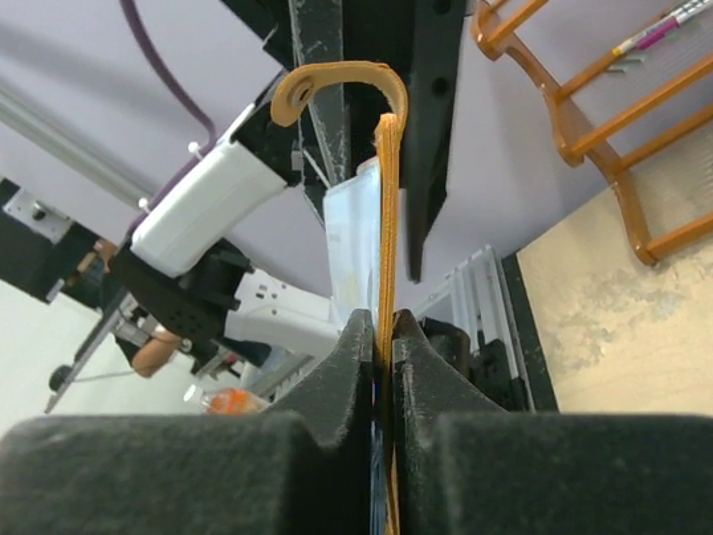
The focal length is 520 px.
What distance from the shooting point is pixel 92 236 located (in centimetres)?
122.4

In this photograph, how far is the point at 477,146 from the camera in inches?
28.33

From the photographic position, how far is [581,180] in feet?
2.408

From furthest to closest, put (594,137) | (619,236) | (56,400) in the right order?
(56,400) → (619,236) → (594,137)

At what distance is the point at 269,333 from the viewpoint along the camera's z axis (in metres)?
0.535

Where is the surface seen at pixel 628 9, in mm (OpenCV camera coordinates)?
(314, -298, 573)

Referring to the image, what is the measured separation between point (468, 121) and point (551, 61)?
0.129m

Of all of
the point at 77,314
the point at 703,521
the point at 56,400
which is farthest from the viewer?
the point at 77,314

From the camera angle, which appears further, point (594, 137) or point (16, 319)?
point (16, 319)

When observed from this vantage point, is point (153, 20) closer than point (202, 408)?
Yes

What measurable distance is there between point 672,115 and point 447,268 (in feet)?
1.301

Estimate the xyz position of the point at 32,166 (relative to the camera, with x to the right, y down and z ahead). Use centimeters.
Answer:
(-61.7, -19.4, 101.8)

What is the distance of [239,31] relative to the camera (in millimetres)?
632

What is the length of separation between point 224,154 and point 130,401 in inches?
111.81

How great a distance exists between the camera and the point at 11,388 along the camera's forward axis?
2.572 meters

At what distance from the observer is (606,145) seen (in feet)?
2.112

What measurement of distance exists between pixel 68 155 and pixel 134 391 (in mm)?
2439

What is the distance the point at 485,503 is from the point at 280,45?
0.321 m

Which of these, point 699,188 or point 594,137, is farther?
point 699,188

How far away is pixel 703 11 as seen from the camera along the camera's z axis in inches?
19.03

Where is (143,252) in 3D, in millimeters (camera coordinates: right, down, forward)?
(-188, -14, 470)

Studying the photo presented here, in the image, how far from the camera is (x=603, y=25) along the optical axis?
0.588 metres

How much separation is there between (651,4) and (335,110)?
54.1 centimetres
